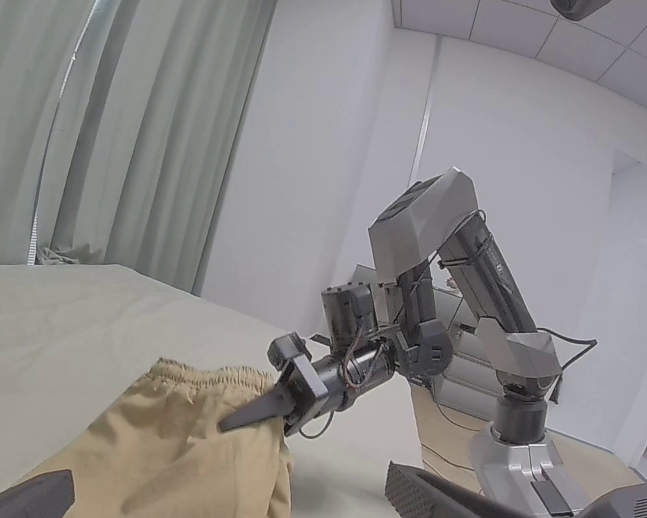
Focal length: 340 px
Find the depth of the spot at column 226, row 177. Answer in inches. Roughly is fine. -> 91in.
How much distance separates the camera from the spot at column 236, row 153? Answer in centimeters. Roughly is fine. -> 232cm.
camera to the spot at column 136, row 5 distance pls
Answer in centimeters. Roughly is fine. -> 114cm.
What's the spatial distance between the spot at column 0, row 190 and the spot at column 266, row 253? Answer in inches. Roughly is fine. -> 65in.
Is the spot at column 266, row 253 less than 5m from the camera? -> Yes.
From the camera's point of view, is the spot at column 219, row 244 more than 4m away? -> No.
